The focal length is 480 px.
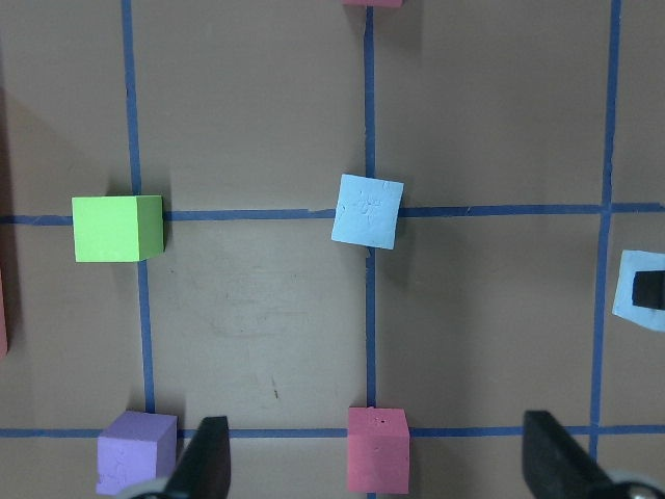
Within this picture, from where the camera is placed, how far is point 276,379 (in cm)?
51.8

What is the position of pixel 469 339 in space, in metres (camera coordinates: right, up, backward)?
(0.141, -0.093, -0.509)

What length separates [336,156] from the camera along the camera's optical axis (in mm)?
490

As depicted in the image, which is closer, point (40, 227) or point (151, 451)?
point (151, 451)

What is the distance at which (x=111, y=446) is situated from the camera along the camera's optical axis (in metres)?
0.471

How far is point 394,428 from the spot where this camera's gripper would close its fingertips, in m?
0.342

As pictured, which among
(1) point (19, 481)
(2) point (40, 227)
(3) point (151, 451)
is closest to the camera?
(3) point (151, 451)

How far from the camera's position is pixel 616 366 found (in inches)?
20.05

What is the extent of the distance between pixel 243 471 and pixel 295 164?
33.9 centimetres

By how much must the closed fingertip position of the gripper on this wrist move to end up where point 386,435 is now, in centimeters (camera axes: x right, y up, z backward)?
(3.6, -12.0, -30.4)

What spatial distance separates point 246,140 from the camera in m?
0.490

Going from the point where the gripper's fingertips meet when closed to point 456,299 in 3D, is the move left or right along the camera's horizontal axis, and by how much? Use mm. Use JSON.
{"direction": "right", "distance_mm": 115}

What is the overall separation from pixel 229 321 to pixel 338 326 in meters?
0.116

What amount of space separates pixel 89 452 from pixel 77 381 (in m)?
0.083

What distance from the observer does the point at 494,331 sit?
507mm

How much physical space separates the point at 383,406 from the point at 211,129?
0.343m

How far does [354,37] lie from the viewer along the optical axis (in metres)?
0.476

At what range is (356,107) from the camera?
0.484 m

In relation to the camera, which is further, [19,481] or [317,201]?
[19,481]

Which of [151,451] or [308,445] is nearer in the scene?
[151,451]

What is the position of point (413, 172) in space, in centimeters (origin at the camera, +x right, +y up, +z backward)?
(7.9, 8.1, -49.0)

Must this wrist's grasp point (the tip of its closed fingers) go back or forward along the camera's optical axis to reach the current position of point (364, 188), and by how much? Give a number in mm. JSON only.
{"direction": "forward", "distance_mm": 276}

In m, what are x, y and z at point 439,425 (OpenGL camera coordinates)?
(0.112, -0.188, -0.521)

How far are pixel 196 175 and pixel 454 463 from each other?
413 millimetres

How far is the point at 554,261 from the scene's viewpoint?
49.8 cm

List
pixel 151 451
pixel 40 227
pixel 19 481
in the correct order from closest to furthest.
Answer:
1. pixel 151 451
2. pixel 40 227
3. pixel 19 481

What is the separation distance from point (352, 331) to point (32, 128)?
1.281ft
